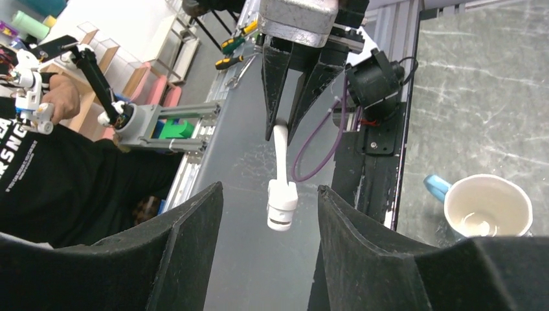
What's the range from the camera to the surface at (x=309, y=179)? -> The depth is 58.1 cm.
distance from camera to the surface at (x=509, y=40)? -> I'd estimate 50.2 cm.
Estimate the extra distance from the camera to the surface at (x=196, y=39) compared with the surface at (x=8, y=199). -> Looks like 195.6 cm.
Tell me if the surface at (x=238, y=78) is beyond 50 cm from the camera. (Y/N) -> Y
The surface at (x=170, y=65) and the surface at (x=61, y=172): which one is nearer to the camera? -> Going with the surface at (x=61, y=172).
